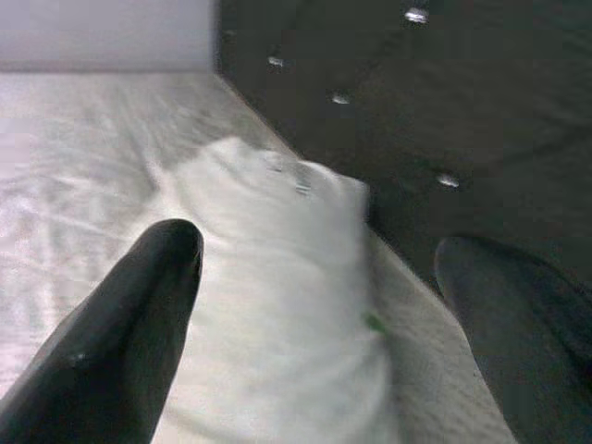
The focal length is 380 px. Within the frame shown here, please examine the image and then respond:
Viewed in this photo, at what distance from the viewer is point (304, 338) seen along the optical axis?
0.331 meters

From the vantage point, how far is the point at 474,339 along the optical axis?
0.283 ft

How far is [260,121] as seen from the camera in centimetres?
100.8

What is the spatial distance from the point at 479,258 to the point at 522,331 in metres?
0.021

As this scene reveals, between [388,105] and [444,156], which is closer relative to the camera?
[444,156]

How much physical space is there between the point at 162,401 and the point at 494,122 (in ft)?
1.678

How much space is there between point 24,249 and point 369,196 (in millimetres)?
567

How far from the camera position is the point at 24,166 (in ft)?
2.296

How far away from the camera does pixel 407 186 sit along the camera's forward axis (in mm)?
626

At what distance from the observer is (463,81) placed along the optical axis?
0.504 meters

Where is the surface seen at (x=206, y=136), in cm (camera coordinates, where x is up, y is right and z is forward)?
(20.6, -23.4, 90.7)

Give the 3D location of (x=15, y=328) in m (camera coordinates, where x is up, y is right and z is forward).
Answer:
(-0.130, -0.351, 0.455)

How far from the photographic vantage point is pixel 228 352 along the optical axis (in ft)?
1.001

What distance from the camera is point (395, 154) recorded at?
63.3 centimetres

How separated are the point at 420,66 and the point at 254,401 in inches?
19.74

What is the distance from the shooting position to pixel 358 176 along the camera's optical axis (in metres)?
0.727

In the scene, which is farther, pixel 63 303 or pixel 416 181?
pixel 416 181

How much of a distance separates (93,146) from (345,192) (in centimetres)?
56.4

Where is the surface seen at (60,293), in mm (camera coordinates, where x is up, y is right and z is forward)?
(-97, -329, 504)

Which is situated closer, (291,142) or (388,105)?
(388,105)

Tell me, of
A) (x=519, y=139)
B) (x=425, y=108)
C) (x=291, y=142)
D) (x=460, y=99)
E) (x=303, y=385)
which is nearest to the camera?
(x=303, y=385)

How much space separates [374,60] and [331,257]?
38.2cm

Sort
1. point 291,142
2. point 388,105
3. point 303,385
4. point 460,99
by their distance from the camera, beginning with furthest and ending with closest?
point 291,142
point 388,105
point 460,99
point 303,385
